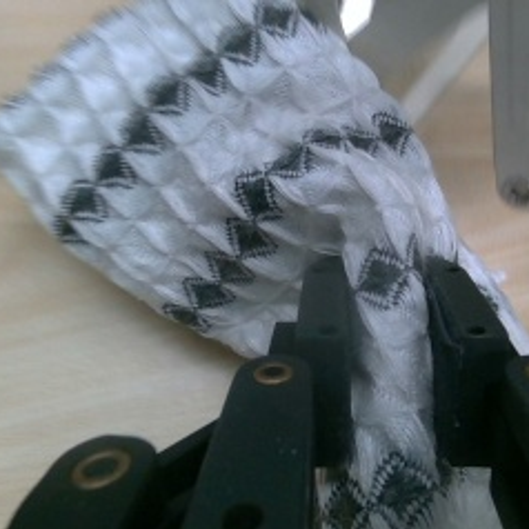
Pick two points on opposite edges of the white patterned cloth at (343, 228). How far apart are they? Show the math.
Actual span ≈ 5.7 cm
Edges: (222, 342), (424, 154)
Span in the image = sqrt((424 - 222)^2 + (342 - 154)^2) = 276 px
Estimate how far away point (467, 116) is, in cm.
19.5
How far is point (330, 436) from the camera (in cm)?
7.6
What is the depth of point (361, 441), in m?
0.079
